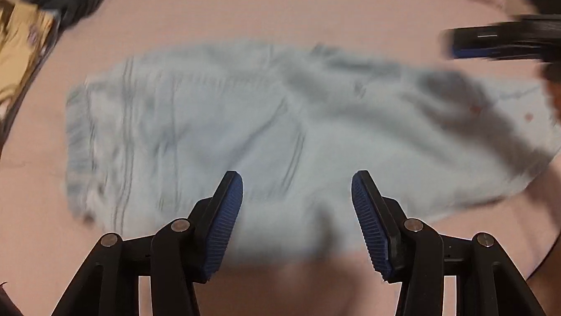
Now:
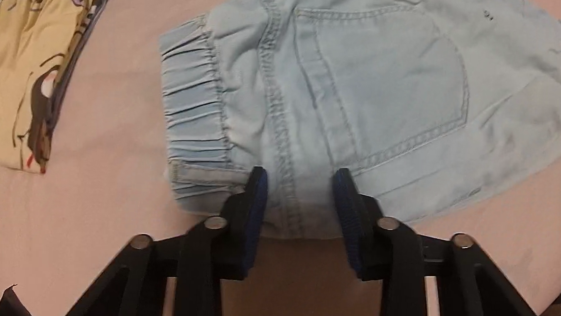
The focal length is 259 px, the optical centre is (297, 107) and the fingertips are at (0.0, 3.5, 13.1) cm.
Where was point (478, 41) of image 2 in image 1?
[333, 117]
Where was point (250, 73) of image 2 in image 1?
[112, 132]
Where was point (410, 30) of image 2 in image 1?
[257, 105]
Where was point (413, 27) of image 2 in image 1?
[261, 102]
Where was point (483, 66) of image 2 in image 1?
[328, 142]
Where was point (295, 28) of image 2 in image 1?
[154, 98]
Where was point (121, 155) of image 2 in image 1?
[44, 174]
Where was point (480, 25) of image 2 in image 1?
[342, 101]
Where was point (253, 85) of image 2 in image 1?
[114, 142]
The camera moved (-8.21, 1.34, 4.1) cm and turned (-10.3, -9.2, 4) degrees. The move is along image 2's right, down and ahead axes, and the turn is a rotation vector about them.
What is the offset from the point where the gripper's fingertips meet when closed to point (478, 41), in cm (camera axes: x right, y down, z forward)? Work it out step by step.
Match in image 1: (333, 117)
Lens distortion: too large to triangulate
Estimated depth ≈ 16.4 cm
Right of the camera ≈ 14.4 cm
Down from the camera ≈ -5.2 cm
From the fingertips = (right, down, depth) - fingertips = (14.4, -5.2, 16.4) - (0.0, 3.5, 13.1) = (14.4, -8.7, 3.3) cm
Between the fingers? no
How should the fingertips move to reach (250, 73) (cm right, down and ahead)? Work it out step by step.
Match in image 1: (112, 132)
Lens distortion: too large to triangulate
Estimated depth ≈ 14.3 cm
Right of the camera = (x - centre x) * depth / focal length = (250 - 297) * 14.3 / 259 = -2.6 cm
Down from the camera = (y - centre y) * depth / focal length = (73 - 107) * 14.3 / 259 = -1.9 cm
From the fingertips = (right, down, depth) - fingertips = (-2.6, -1.9, 14.3) - (0.0, 3.5, 13.1) = (-2.6, -5.4, 1.2) cm
Between the fingers? no
